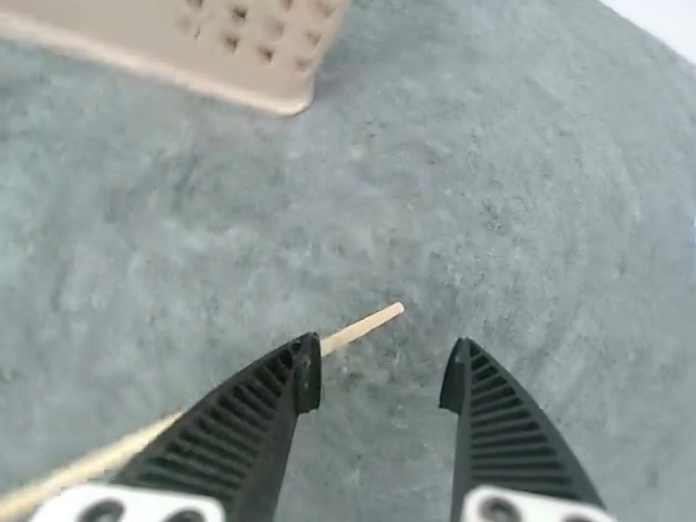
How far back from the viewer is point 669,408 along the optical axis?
26.3 centimetres

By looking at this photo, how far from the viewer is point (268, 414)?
0.100m

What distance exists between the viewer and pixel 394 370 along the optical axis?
0.212 metres

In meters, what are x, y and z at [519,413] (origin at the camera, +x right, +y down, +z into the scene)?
(0.035, 0.031, 0.099)

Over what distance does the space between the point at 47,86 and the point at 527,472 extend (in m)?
0.220

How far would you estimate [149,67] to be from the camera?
21.5 centimetres

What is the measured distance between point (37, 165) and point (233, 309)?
3.67 inches

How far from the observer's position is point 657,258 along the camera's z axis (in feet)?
0.992

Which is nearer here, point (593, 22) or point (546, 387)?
point (546, 387)

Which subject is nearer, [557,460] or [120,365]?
[557,460]

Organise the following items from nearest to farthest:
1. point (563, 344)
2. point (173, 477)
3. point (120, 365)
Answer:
1. point (173, 477)
2. point (120, 365)
3. point (563, 344)

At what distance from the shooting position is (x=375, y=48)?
0.889 ft

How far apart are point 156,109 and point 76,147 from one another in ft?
0.119

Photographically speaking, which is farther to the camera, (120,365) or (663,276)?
(663,276)

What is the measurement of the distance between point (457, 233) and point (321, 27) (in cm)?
11.8

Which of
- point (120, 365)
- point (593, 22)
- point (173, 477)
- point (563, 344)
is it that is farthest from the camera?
point (593, 22)

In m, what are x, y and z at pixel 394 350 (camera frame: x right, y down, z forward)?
(0.022, 0.040, 0.215)

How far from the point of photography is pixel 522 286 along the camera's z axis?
0.253 m

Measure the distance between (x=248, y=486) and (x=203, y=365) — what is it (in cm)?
11.8

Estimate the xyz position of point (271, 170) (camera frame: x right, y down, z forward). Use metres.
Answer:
(-0.032, -0.040, 0.223)

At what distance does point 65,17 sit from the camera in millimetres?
197

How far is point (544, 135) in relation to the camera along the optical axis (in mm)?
300

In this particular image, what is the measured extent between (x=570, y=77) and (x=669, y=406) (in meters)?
0.212
